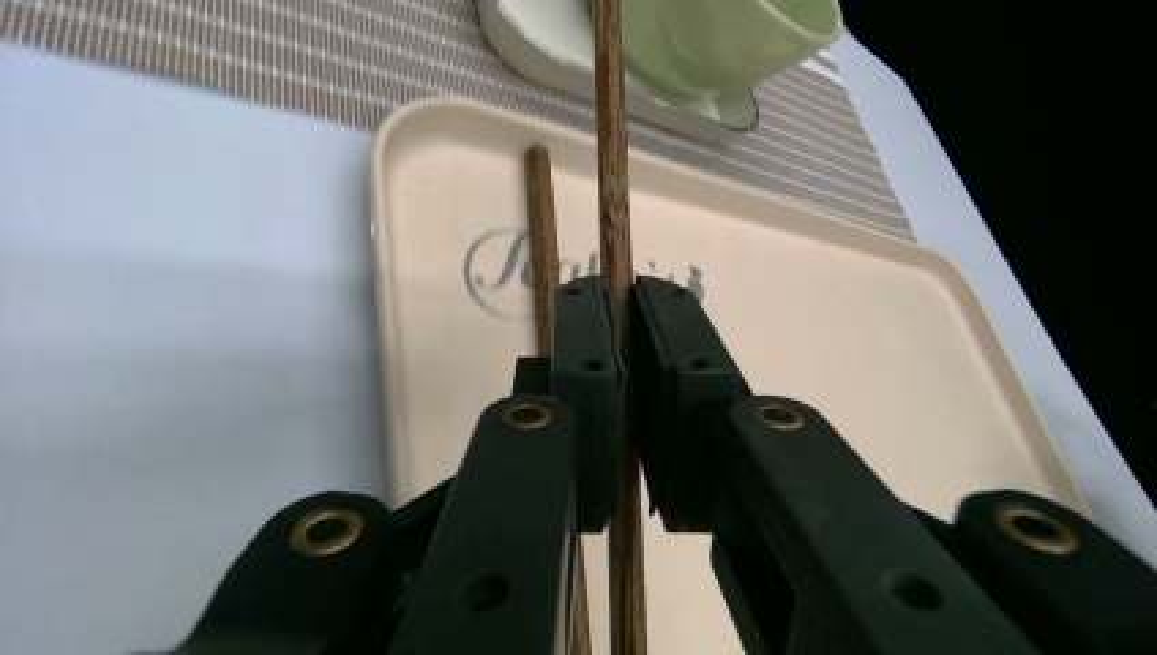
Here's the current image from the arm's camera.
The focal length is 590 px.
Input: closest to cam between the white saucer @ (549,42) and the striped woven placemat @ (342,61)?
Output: striped woven placemat
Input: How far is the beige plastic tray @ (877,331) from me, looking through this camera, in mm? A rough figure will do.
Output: 300
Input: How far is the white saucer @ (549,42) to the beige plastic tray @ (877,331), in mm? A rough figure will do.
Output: 211
